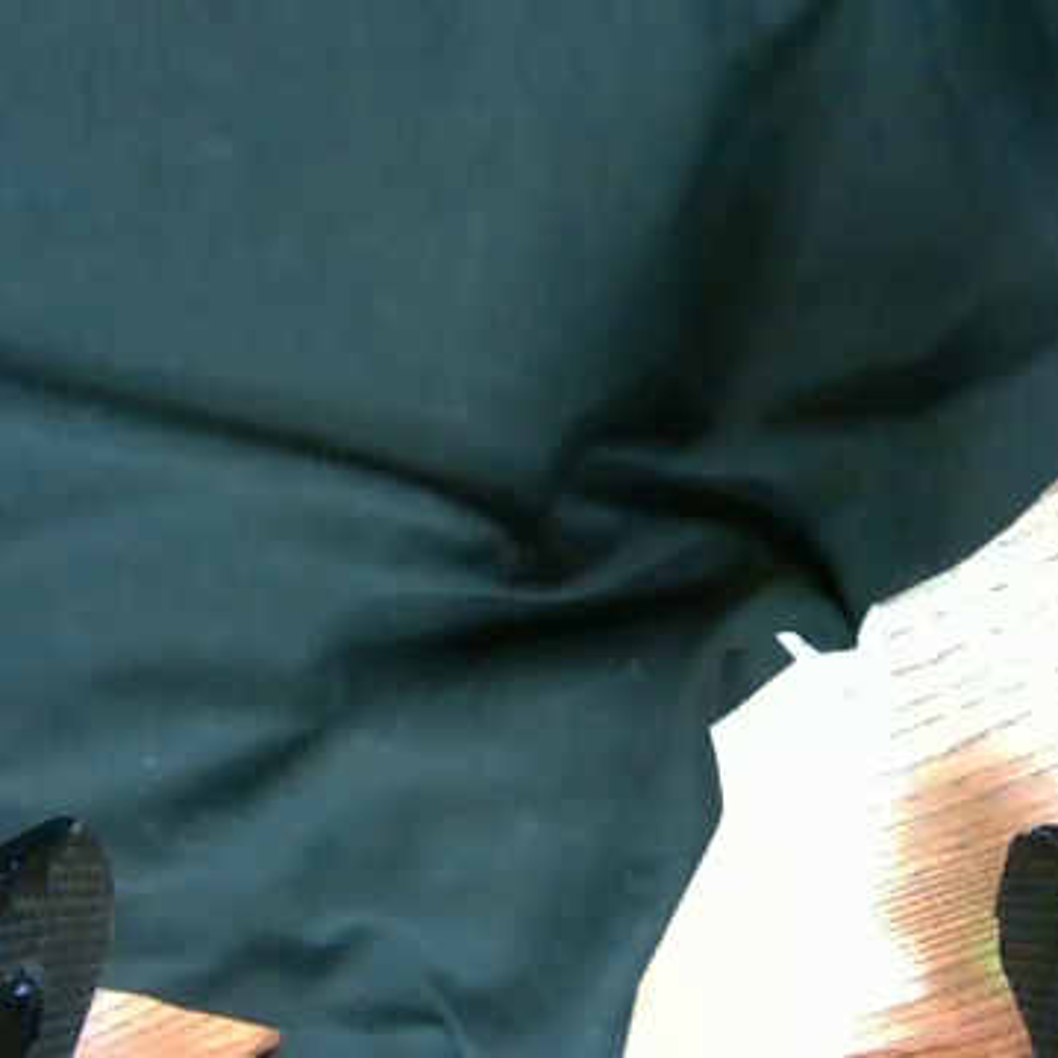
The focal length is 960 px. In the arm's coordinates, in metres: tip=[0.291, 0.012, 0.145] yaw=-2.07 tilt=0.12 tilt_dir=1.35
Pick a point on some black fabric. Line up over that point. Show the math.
Black fabric: pixel (539, 336)
Where the gripper would land: (626, 390)
Error right in the picture: about -0.021 m
Error up in the picture: about 0.012 m
Picture right, in the arm's axes = (cos(yaw), sin(yaw)) = (cos(-2.07), sin(-2.07)) = (-0.479, -0.878)
Picture up, in the arm's axes = (-sin(yaw), cos(yaw)) = (0.878, -0.479)
Move = error right * picture right + error up * picture up = -0.021 * (-0.479, -0.878) + 0.012 * (0.878, -0.479) = (0.021, 0.013) m
New position = tip + move = (0.291, 0.012) + (0.021, 0.013) = (0.312, 0.025) m
Length of the move = sqrt(0.021^2 + 0.013^2) = 0.025 m
Lined up before moving (within 0.02 m)? 0.025 >= 0.02, so no
